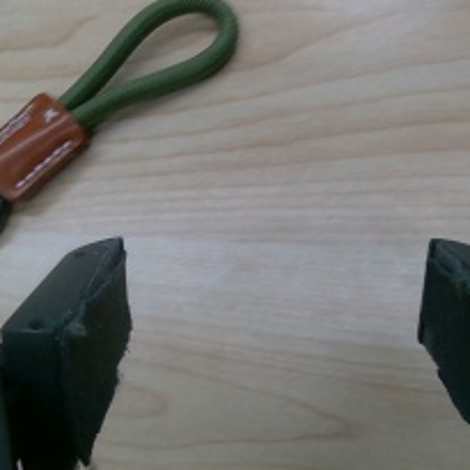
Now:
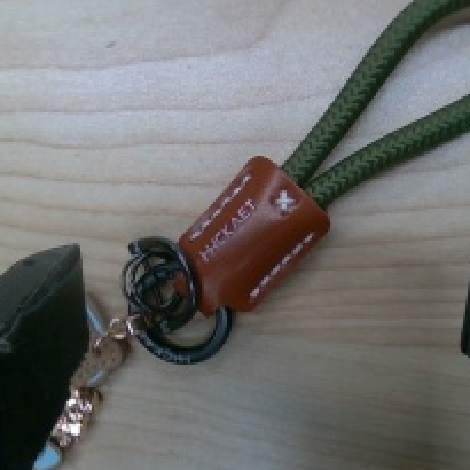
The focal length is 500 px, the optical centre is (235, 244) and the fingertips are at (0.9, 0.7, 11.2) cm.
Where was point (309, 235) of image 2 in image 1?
[67, 142]
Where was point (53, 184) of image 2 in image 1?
out of view
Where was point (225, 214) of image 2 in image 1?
[10, 129]
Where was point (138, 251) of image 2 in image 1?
out of view
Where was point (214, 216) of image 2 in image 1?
[2, 132]
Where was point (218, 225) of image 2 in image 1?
[3, 136]
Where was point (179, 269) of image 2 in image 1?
out of view
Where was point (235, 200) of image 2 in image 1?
[19, 121]
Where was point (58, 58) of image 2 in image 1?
out of view
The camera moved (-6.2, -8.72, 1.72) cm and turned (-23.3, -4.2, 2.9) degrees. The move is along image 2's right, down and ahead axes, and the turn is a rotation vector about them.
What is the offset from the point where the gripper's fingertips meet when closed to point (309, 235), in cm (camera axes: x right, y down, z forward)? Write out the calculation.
Match in image 1: (67, 142)
Lens distortion: small
With the camera's turn undone = (67, 142) rotated by (23.3, 4.2, -2.9) degrees = (69, -88)
Disparity in y = -88 - 235 = -323 px
Pixels from centre = -88 - 244 = -332 px
Depth = (focal length × move down - pixels from centre × move ahead) / disparity = (500 × (-8.72) - (-332) × 1.72) / (-323) = (-4360 - (-571.04)) / (-323) = -3788.96 / (-323) = 11.7 cm
Right of the camera = (x - centre x) × depth / focal length = (309 - 235) × 11.7 / 500 = 1.7 cm
Down from the camera = (y - centre y) × depth / focal length = (235 - 244) × 11.7 / 500 = -0.2 cm
Offset = (right, down, depth) - fingertips = (1.7, -0.2, 11.7) - (0.9, 0.7, 11.2) = (0.8, -0.9, 0.5) cm
Between the fingers? maybe
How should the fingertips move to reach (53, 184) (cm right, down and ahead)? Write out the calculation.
Match in image 1: out of view, so can't triangulate
Depth ≈ 13.9 cm
Right of the camera = (x - centre x) × depth / focal length = (53 - 235) × 13.9 / 500 = -5.1 cm
Down from the camera = (y - centre y) × depth / focal length = (184 - 244) × 13.9 / 500 = -1.7 cm
Offset = (right, down, depth) - fingertips = (-5.1, -1.7, 13.9) - (0.9, 0.7, 11.2) = (-6.0, -2.4, 2.7) cm
Between the fingers? no
